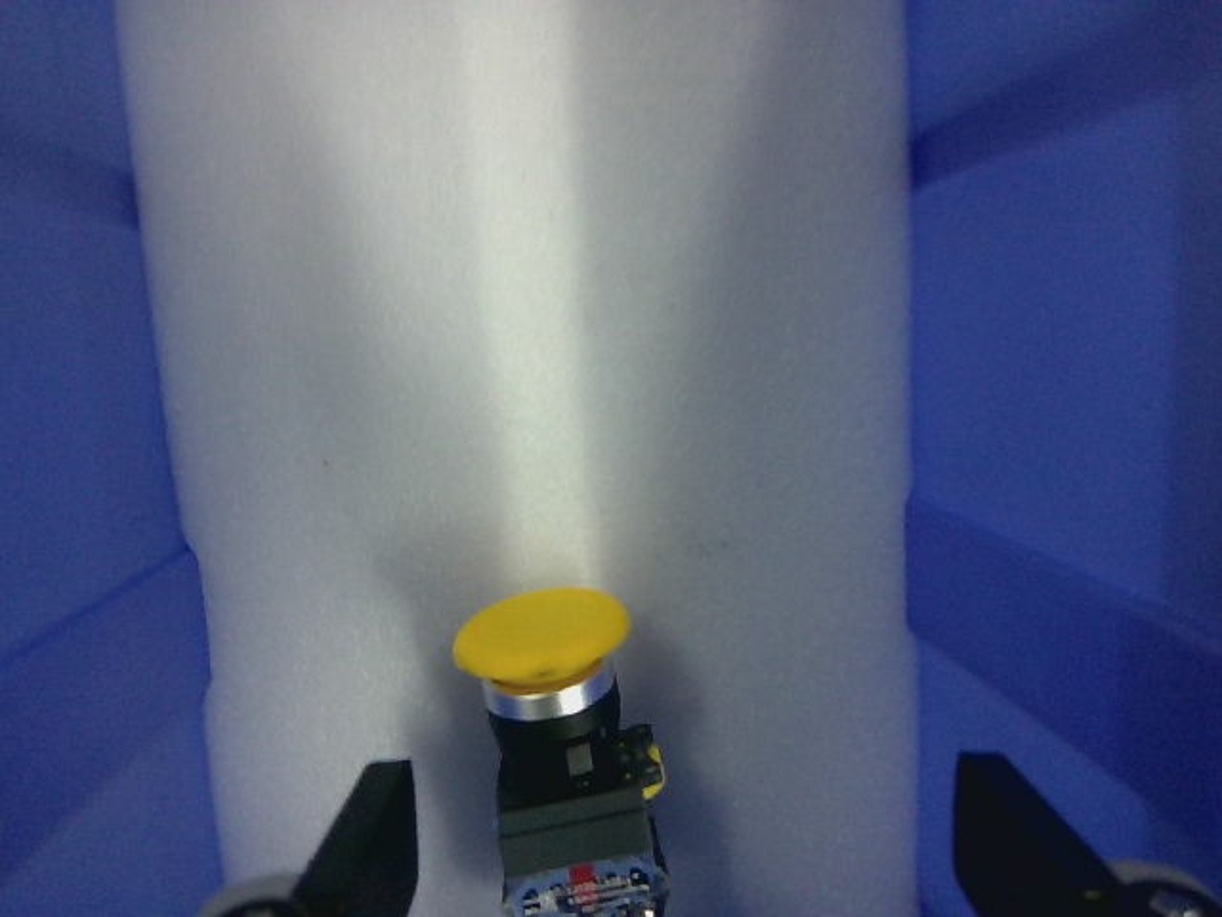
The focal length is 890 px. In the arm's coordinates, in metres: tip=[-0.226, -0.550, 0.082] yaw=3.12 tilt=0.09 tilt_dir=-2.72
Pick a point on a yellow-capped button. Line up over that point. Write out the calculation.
Yellow-capped button: at (537, 640)
Where the gripper would land: (644, 674)
Offset right in the image: about -0.025 m
Offset up in the image: about 0.016 m
Image right, in the arm's axes = (cos(yaw), sin(yaw)) = (cos(3.12), sin(3.12)) = (-1.000, 0.022)
Image up, in the arm's axes = (-sin(yaw), cos(yaw)) = (-0.022, -1.000)
Move = offset right * image right + offset up * image up = -0.025 * (-1.000, 0.022) + 0.016 * (-0.022, -1.000) = (0.025, -0.017) m
Target = tip + move = (-0.226, -0.550) + (0.025, -0.017) = (-0.201, -0.567) m
Length of the move = sqrt(0.025^2 + (-0.017)^2) = 0.030 m
Lined up before the move (within 0.02 m)? 0.030 >= 0.02, so no
